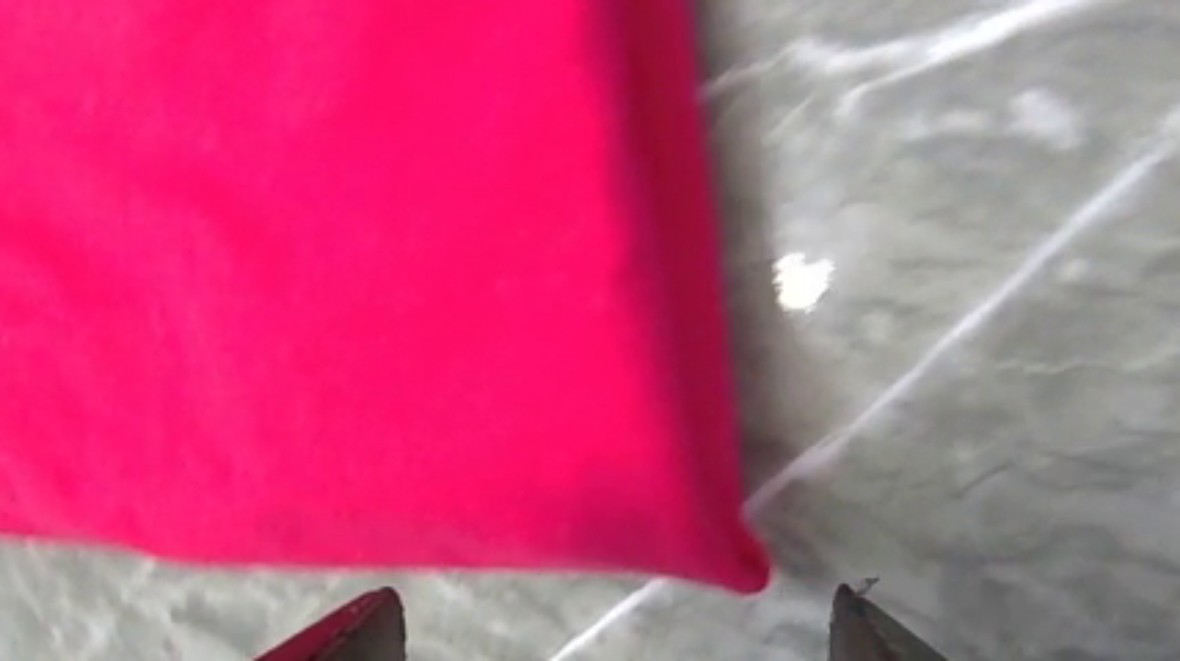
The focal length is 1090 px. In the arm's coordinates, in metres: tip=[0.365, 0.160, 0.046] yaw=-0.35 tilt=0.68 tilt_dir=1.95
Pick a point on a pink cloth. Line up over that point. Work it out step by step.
Pink cloth: at (232, 202)
Going straight down, the gripper lands at: (659, 578)
Offset right in the image ≈ -0.081 m
Offset up in the image ≈ 0.050 m
Image right, in the arm's axes = (cos(yaw), sin(yaw)) = (cos(-0.35), sin(-0.35)) = (0.939, -0.343)
Image up, in the arm's axes = (-sin(yaw), cos(yaw)) = (0.343, 0.939)
Move = offset right × image right + offset up × image up = -0.081 × (0.939, -0.343) + 0.050 × (0.343, 0.939) = (-0.059, 0.075) m
New position = tip + move = (0.365, 0.160) + (-0.059, 0.075) = (0.306, 0.235) m
Distance to move = √((-0.059)² + 0.075²) = 0.095 m
Already lined up (within 0.02 m)? 0.095 ≥ 0.02, so no
